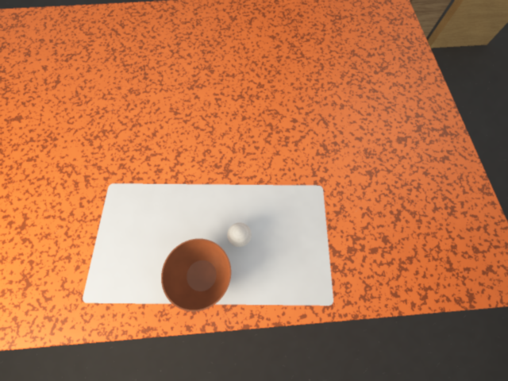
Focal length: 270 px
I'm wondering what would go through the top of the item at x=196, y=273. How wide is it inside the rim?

6 inches.

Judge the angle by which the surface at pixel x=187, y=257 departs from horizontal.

52°.

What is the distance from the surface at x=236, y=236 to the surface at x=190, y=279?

6 inches.

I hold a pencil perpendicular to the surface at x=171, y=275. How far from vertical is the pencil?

61°.

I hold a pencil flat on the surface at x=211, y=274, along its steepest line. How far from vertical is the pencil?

89°.

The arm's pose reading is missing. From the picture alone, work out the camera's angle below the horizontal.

68°.

